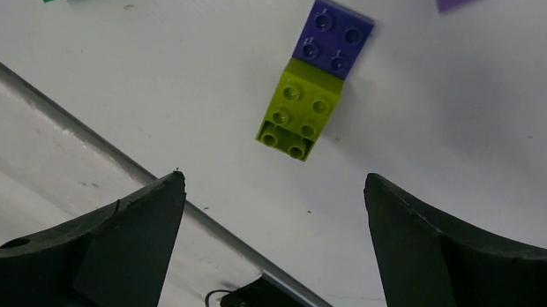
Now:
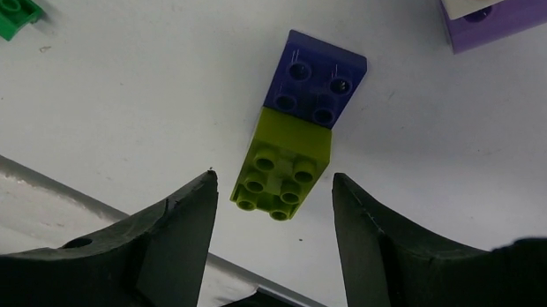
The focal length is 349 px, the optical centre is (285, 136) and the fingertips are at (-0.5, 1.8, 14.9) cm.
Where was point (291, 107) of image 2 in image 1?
[314, 55]
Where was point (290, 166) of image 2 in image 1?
[309, 99]
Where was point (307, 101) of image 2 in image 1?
[326, 49]
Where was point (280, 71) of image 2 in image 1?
[307, 26]
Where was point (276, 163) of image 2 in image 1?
[298, 95]
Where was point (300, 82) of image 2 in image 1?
[322, 32]
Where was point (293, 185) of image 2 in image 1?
[310, 119]
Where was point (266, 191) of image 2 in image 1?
[288, 126]
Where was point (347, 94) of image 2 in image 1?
[358, 44]
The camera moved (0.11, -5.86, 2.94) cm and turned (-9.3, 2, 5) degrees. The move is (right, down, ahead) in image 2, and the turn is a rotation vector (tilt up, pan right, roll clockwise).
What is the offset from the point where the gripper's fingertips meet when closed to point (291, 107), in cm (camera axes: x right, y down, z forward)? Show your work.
Same point in image 1: (314, 55)
Lens distortion: small
With the camera's turn undone = (314, 55) rotated by (9.3, -2, -5) degrees = (293, -9)
Shift in y = -9 - 107 = -116 px
Pixels from centre = -9 - 136 = -145 px
Depth = (focal length * move down - pixels from centre * move ahead) / shift = (349 * (-5.86) - (-145) * 2.94) / (-116) = (-2045.14 - (-426.3)) / (-116) = -1618.84 / (-116) = 14.0 cm
Right of the camera = (x - centre x) * depth / focal length = (291 - 285) * 14.0 / 349 = 0.2 cm
Down from the camera = (y - centre y) * depth / focal length = (107 - 136) * 14.0 / 349 = -1.2 cm
Offset = (right, down, depth) - fingertips = (0.2, -1.2, 14.0) - (-0.5, 1.8, 14.9) = (0.7, -3.0, -0.9) cm
Between the fingers? no
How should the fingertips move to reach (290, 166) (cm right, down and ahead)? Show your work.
Same point in image 1: (309, 99)
Lens distortion: small
With the camera's turn undone = (309, 99) rotated by (9.3, -2, -5) degrees = (291, 39)
Shift in y = 39 - 166 = -127 px
Pixels from centre = 39 - 136 = -97 px
Depth = (focal length * move down - pixels from centre * move ahead) / shift = (349 * (-5.86) - (-97) * 2.94) / (-127) = (-2045.14 - (-285.18)) / (-127) = -1759.96 / (-127) = 13.9 cm
Right of the camera = (x - centre x) * depth / focal length = (290 - 285) * 13.9 / 349 = 0.2 cm
Down from the camera = (y - centre y) * depth / focal length = (166 - 136) * 13.9 / 349 = 1.2 cm
Offset = (right, down, depth) - fingertips = (0.2, 1.2, 13.9) - (-0.5, 1.8, 14.9) = (0.7, -0.6, -1.0) cm
Between the fingers? maybe
